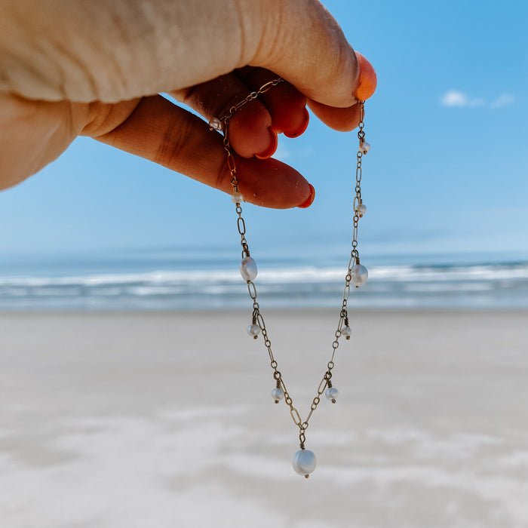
distance from camera to the pearl necklace? [millimetres] Answer: 222
